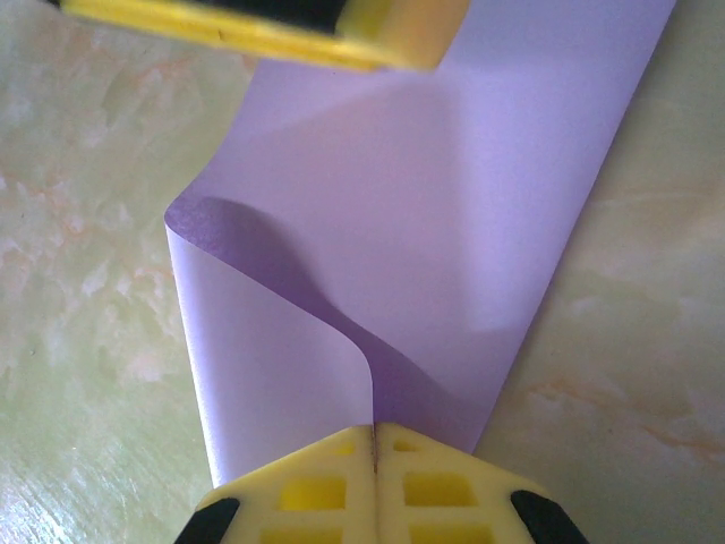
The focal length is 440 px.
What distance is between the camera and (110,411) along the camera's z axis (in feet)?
0.442

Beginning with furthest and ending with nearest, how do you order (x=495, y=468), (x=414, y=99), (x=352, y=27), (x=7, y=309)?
1. (x=7, y=309)
2. (x=414, y=99)
3. (x=495, y=468)
4. (x=352, y=27)

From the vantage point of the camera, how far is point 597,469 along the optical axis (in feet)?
0.260

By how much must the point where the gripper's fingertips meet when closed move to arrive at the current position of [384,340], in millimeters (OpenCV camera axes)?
(2, -21, 5)

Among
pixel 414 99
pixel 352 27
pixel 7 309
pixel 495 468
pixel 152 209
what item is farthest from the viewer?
pixel 7 309

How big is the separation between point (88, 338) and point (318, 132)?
10.2 centimetres

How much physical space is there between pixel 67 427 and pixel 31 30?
16.5 centimetres

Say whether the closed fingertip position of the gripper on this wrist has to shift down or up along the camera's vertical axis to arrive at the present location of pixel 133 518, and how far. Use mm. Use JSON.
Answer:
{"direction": "down", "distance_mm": 34}

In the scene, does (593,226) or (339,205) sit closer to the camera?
(593,226)

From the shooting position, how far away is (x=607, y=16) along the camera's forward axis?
0.283ft

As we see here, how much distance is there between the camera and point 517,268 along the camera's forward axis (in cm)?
8.9

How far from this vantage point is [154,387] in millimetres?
128

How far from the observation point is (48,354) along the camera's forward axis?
0.152m

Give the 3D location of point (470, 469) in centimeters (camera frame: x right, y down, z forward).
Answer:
(1.7, 3.1, 7.0)

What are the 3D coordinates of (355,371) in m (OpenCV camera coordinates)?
(-0.002, 0.022, 0.099)

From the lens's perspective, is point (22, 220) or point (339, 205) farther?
point (22, 220)

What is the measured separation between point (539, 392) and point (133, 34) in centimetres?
17.4

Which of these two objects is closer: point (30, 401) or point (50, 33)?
point (30, 401)

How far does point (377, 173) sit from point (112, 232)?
0.097 meters

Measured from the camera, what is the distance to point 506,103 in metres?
0.092

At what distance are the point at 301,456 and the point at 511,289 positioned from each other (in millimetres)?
51

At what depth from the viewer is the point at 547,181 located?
8.8 cm

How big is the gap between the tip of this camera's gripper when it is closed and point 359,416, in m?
0.007

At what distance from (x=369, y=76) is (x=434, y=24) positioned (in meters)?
0.044

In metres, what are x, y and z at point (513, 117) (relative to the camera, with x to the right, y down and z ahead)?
(0.031, -0.032, 0.091)

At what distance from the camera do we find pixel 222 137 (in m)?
0.130

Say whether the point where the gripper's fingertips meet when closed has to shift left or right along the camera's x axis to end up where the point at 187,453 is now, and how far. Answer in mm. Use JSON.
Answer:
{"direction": "left", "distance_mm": 51}
